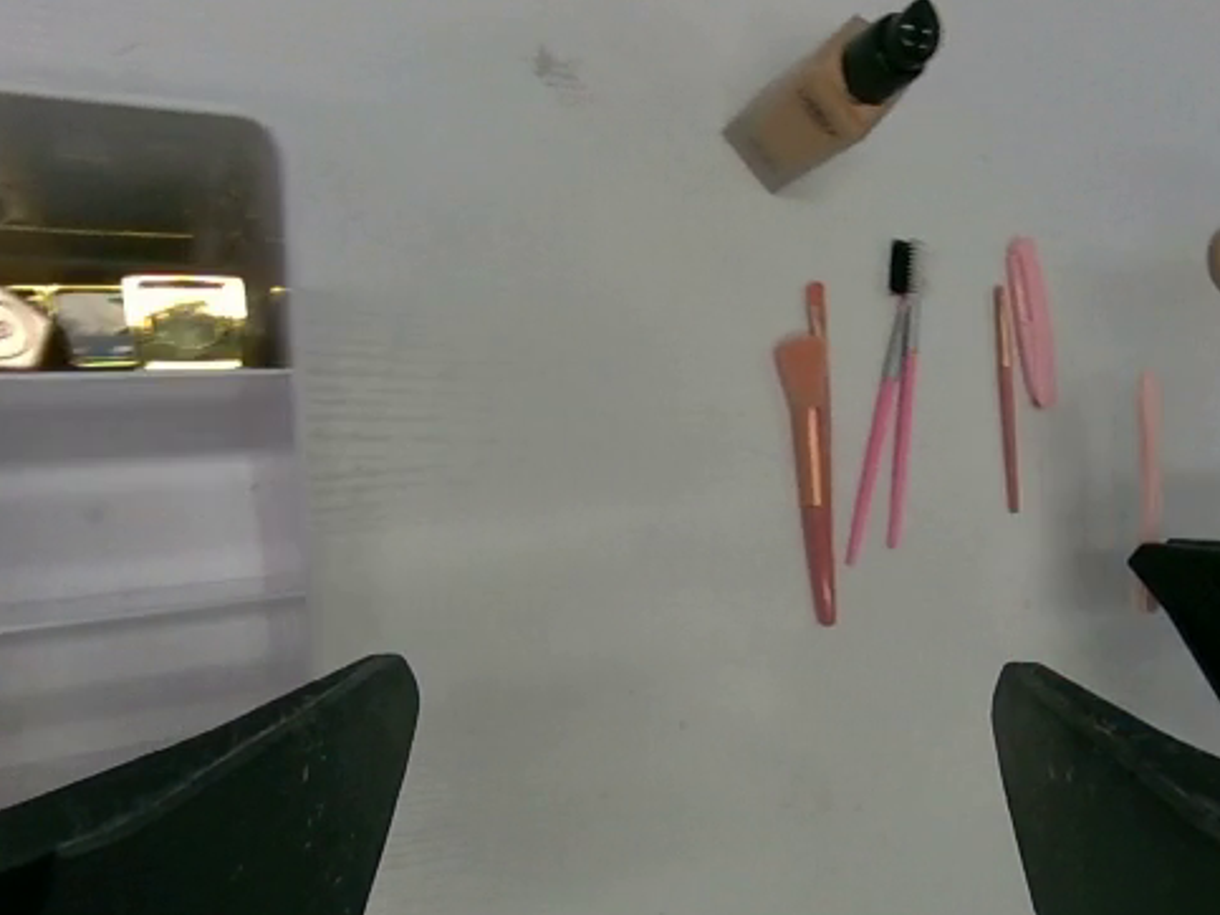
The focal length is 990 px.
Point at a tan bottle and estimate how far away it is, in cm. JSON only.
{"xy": [832, 99], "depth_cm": 33.1}
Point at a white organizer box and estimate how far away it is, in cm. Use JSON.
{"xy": [125, 511], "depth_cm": 29.0}
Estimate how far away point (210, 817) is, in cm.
9.3
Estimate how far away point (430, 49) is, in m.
0.329
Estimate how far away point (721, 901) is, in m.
0.390
